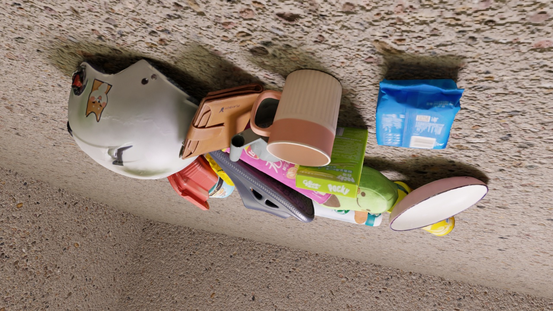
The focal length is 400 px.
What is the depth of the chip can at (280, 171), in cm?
72.1
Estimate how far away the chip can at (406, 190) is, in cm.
90.2
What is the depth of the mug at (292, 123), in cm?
52.6
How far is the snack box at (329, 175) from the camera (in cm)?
59.3
